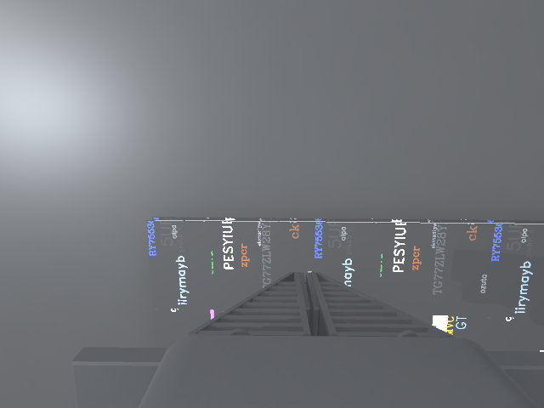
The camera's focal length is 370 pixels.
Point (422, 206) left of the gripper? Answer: No
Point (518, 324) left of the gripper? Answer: No
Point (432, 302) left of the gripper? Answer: No
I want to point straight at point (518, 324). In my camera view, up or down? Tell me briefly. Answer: Needs to go down.
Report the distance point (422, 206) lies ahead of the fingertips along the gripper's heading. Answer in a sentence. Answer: That'd be 8.5 cm.
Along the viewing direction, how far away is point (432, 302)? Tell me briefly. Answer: Approximately 20.2 cm.
